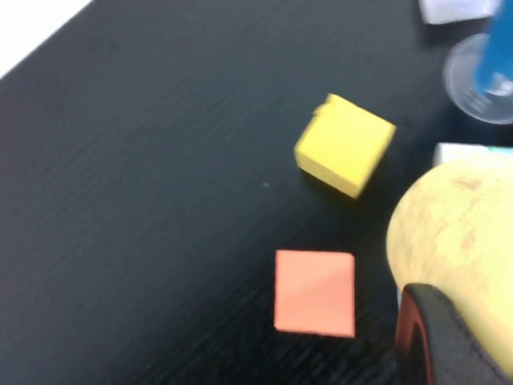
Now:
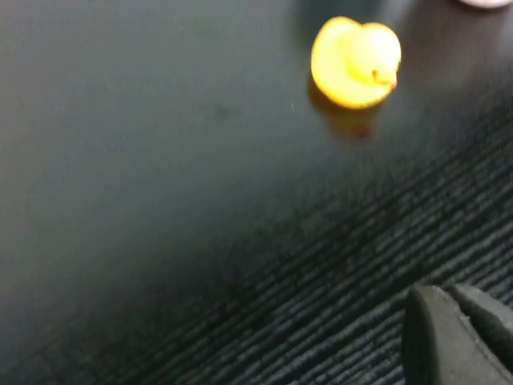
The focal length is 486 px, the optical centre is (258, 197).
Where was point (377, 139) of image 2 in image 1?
out of view
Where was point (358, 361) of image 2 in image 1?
out of view
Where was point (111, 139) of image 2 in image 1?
out of view
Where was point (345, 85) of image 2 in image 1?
out of view
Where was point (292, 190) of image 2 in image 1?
out of view
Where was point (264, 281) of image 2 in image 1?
out of view
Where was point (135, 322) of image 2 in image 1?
out of view
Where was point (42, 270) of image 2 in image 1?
out of view
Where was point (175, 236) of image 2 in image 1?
out of view
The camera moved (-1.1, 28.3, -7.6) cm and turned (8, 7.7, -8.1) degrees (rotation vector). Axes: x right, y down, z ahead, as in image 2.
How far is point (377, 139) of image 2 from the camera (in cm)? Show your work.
Match in image 1: out of view, so can't triangulate
Depth by eye ≈ 28.1 cm
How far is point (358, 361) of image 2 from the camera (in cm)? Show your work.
Match in image 1: out of view, so can't triangulate
Depth by eye ≈ 23.0 cm
